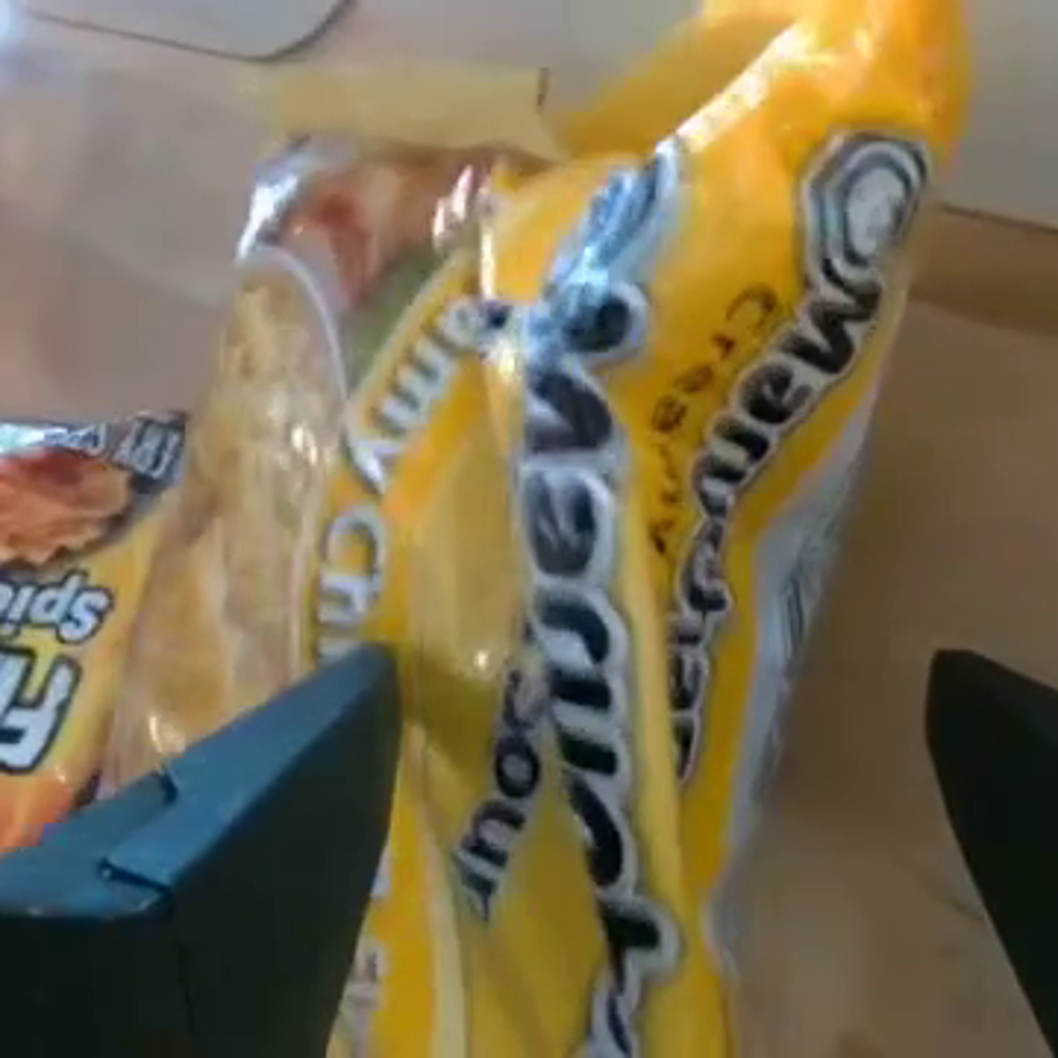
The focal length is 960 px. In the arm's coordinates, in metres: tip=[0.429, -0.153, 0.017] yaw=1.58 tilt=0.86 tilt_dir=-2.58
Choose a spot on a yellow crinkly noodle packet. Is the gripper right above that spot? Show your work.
Yellow crinkly noodle packet: at (621, 530)
Where the gripper would land: (671, 690)
Offset right in the image ≈ 0.011 m (measured in the arm's xy plane; from this camera angle, the point appears left of the landing spot)
Offset up in the image ≈ 0.008 m
Image right, in the arm's axes = (cos(yaw), sin(yaw)) = (cos(1.58), sin(1.58)) = (-0.009, 1.000)
Image up, in the arm's axes = (-sin(yaw), cos(yaw)) = (-1.000, -0.009)
Move = offset right · image right + offset up · image up = 0.011 · (-0.009, 1.000) + 0.008 · (-1.000, -0.009) = (-0.008, 0.011) m
Target = tip + move = (0.429, -0.153) + (-0.008, 0.011) = (0.421, -0.142) m
Distance to move = √((-0.008)² + 0.011²) = 0.014 m
Lined up (within 0.02 m)? 0.014 < 0.02, so yes
